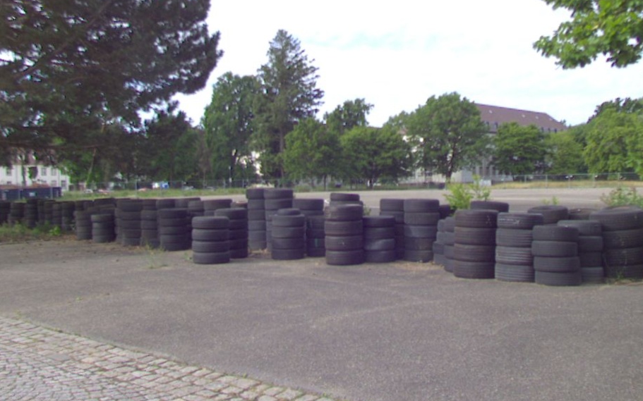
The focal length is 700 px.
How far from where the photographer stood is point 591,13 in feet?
17.9

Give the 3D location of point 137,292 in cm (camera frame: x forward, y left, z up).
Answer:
(979, 253, -123)

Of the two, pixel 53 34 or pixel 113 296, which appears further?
pixel 53 34

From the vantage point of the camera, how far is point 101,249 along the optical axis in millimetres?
17581

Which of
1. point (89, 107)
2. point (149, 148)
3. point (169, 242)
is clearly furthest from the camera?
point (89, 107)

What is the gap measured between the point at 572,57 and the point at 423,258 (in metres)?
7.71

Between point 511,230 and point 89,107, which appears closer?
point 511,230

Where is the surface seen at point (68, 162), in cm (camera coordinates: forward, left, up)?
(2730, 972, 143)

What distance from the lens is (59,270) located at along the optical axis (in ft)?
42.1

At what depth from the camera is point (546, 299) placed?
8359mm

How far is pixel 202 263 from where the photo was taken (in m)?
12.7

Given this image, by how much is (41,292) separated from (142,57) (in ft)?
29.1

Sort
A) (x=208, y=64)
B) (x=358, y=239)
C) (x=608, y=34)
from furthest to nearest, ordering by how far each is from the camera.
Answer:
(x=208, y=64), (x=358, y=239), (x=608, y=34)

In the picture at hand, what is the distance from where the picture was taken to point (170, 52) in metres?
21.1

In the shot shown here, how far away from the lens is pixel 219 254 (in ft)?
41.8

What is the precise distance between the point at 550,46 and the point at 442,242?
21.5 feet

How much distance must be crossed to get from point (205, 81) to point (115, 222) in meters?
4.98

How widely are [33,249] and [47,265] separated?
14.6 ft

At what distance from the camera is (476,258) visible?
10.5 m

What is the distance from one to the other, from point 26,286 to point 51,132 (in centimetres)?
1568

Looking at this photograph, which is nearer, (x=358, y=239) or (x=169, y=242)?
(x=358, y=239)

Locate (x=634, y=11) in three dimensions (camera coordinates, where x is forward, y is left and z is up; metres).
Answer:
(5.10, -2.30, 1.35)

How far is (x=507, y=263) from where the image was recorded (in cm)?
1019
